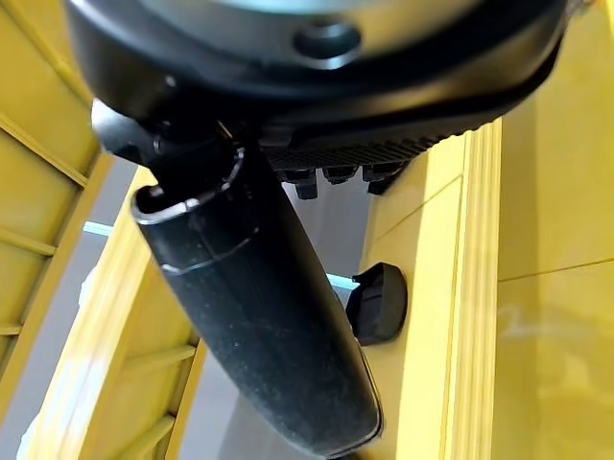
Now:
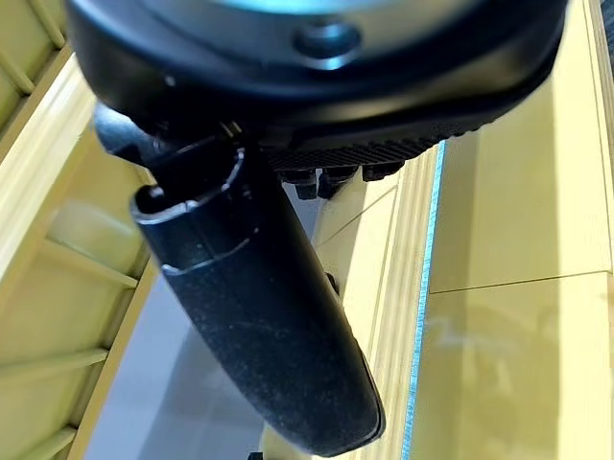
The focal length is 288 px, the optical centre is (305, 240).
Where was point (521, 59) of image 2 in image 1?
on the gripper
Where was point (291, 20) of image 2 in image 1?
on the gripper
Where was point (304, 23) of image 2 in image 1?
on the gripper
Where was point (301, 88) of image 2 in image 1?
on the gripper
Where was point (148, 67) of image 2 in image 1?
on the gripper
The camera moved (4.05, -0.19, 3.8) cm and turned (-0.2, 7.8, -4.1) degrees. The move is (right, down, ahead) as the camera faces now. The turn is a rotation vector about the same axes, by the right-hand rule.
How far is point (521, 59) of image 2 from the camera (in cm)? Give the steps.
Same point in image 1: it moves with the camera, so can't triangulate
Depth by eye ~ 5.0 cm
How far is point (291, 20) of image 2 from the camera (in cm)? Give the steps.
Same point in image 1: it moves with the camera, so can't triangulate
Depth by eye ~ 4.1 cm
